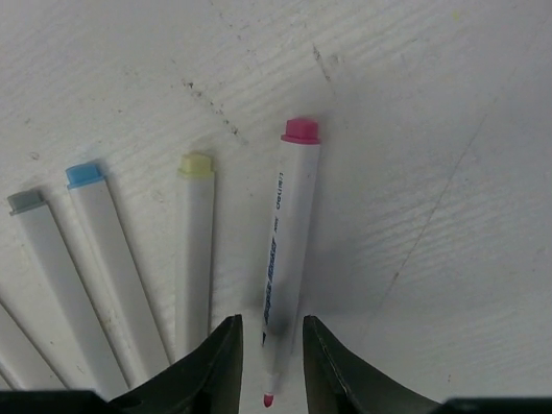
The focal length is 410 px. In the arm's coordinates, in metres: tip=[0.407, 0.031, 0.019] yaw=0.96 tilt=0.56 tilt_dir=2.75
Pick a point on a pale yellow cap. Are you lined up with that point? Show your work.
Pale yellow cap: at (196, 164)
Where the gripper would land: (273, 301)
Offset right in the image ≈ -0.026 m
Offset up in the image ≈ 0.049 m
Image right, in the arm's axes = (cos(yaw), sin(yaw)) = (cos(0.96), sin(0.96)) = (0.574, 0.819)
Image up, in the arm's axes = (-sin(yaw), cos(yaw)) = (-0.819, 0.574)
Move = offset right × image right + offset up × image up = -0.026 × (0.574, 0.819) + 0.049 × (-0.819, 0.574) = (-0.055, 0.007) m
New position = tip + move = (0.407, 0.031) + (-0.055, 0.007) = (0.352, 0.038) m
Length of the move = √((-0.055)² + 0.007²) = 0.055 m
Lined up (within 0.02 m)? 0.055 ≥ 0.02, so no
